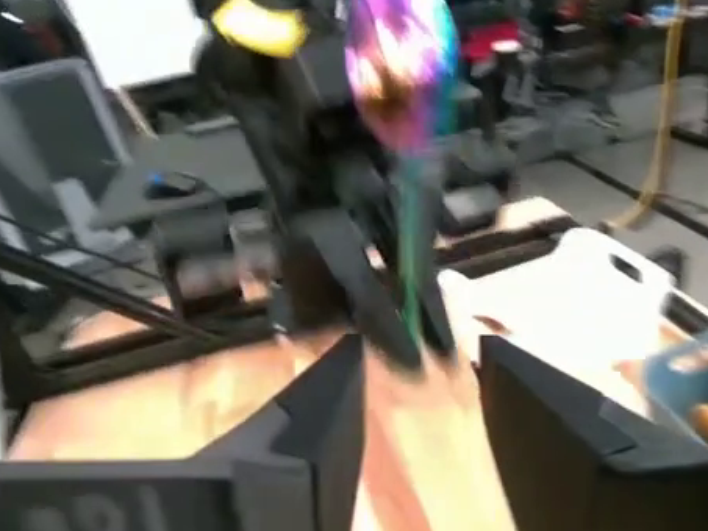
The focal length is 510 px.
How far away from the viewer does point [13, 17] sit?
295.0 cm.
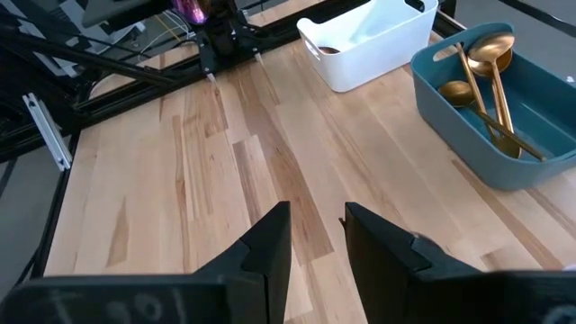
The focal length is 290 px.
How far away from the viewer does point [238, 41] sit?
60.1 cm.
